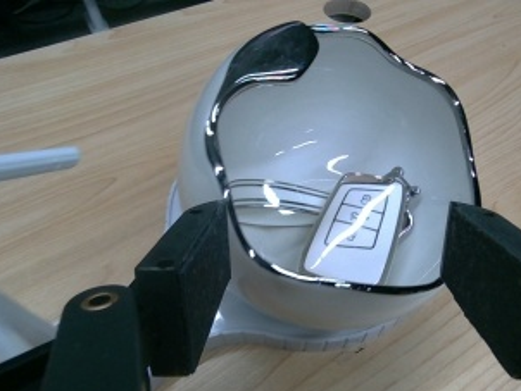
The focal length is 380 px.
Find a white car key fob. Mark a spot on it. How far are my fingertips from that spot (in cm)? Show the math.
Where the fingertips would meet: at (332, 231), depth ≈ 11.4 cm
White car key fob: at (363, 224), depth ≈ 17.7 cm
Forward = object depth - fingertip depth = 17.7 - 11.4 = 6.3 cm
Right of the fingertips ≈ 2.0 cm
Down from the fingertips ≈ 0.1 cm
Distance = √(forward² + right² + down²) = √(6.3² + 2.0² + 0.1²) = 6.6 cm
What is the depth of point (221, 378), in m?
0.182
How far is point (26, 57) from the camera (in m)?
0.314
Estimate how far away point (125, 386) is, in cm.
4.9
